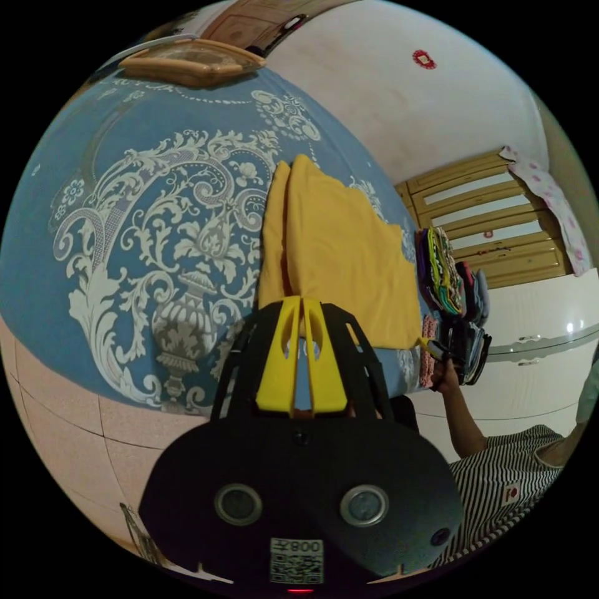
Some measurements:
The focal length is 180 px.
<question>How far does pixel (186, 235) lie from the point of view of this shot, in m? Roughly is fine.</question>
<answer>0.20 meters.</answer>
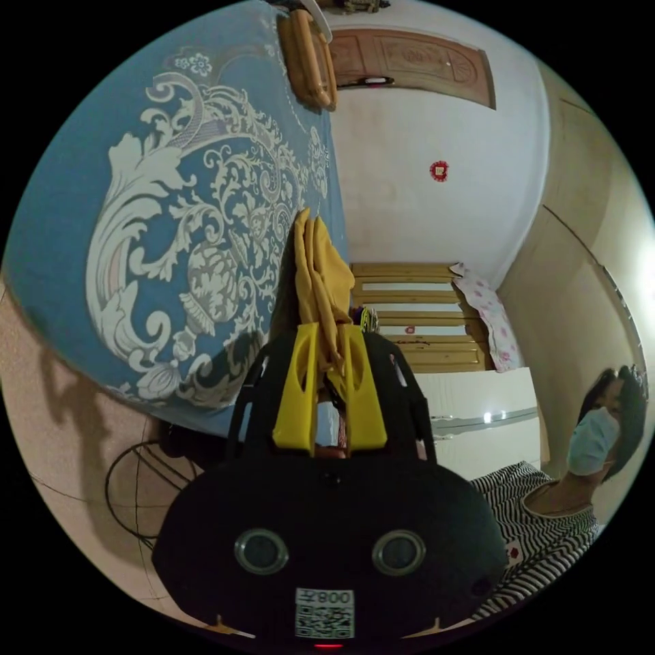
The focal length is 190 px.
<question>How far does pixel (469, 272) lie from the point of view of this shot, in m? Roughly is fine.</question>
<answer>2.93 meters.</answer>
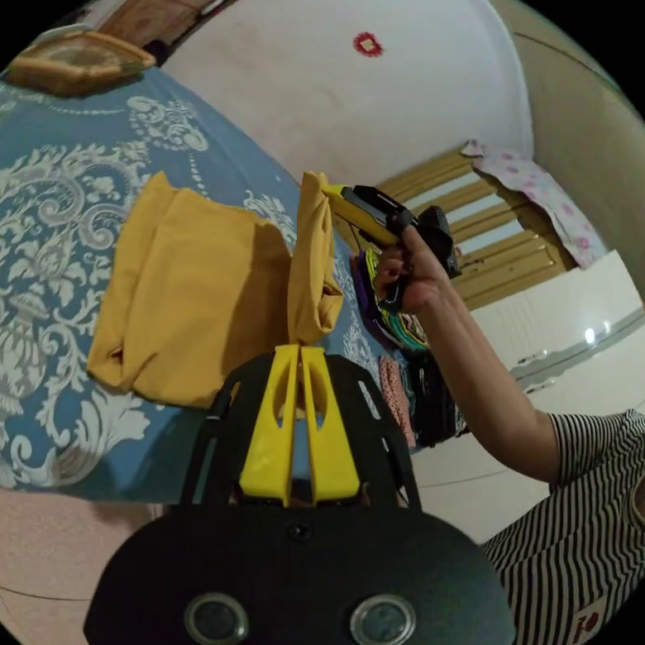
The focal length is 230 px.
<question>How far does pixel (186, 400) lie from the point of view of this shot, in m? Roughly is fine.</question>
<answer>0.24 meters.</answer>
